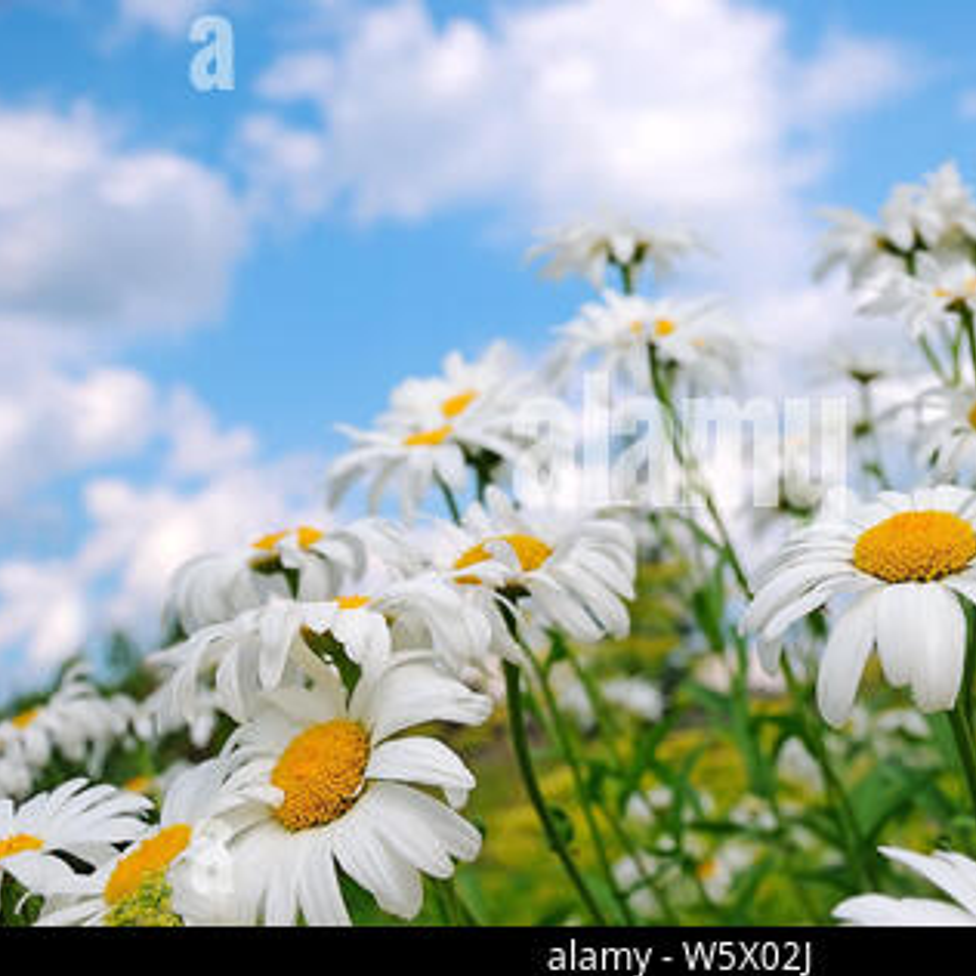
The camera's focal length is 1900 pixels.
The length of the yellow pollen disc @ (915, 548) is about 0.027 m.
